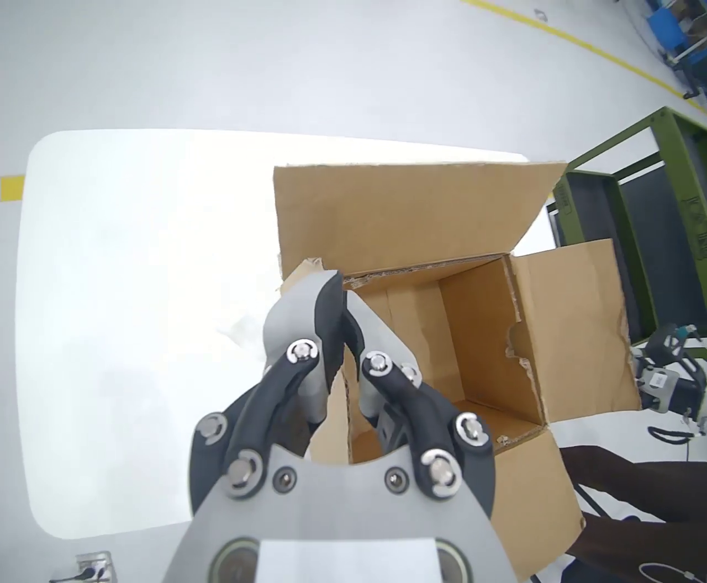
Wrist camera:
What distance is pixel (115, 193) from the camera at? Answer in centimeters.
~38.1 centimeters
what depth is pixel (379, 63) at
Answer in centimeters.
~136.9 centimeters
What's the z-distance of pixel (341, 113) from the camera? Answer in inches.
~49.2 inches
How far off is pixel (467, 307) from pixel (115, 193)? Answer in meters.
~0.574 meters
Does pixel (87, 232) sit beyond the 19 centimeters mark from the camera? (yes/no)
yes
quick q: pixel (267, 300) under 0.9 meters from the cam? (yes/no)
yes
